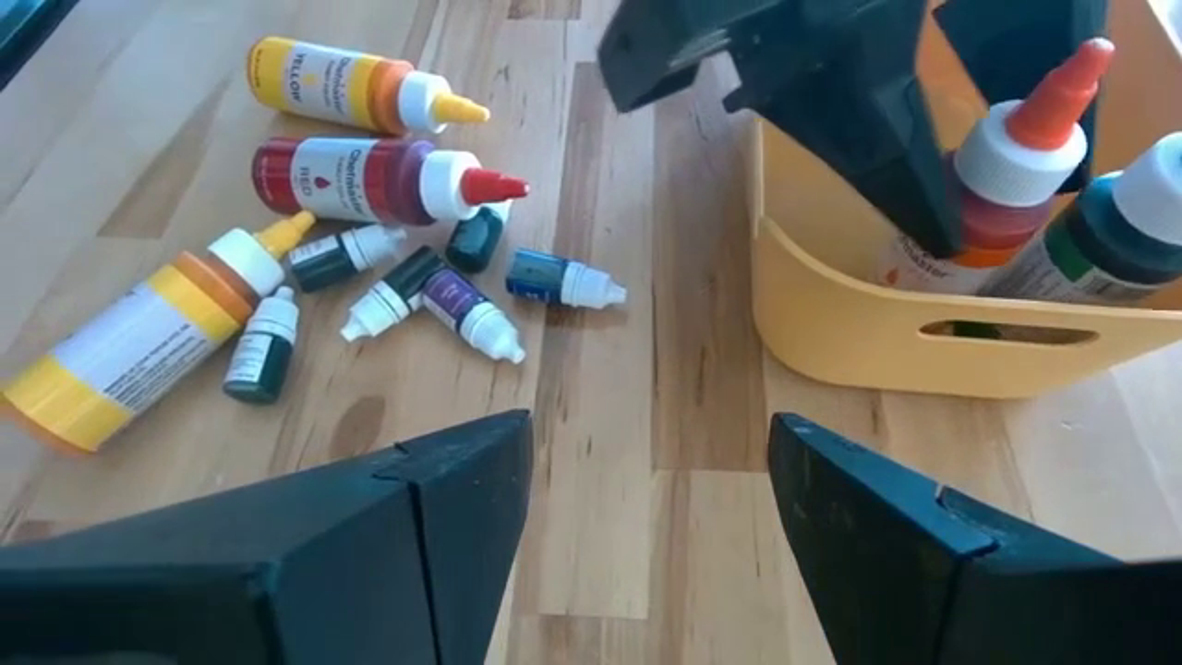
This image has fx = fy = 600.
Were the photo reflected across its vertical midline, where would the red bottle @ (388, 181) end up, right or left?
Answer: right
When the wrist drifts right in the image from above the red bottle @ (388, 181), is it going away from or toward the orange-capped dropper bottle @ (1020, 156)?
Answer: toward
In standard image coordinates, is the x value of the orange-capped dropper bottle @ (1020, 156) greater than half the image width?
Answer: yes
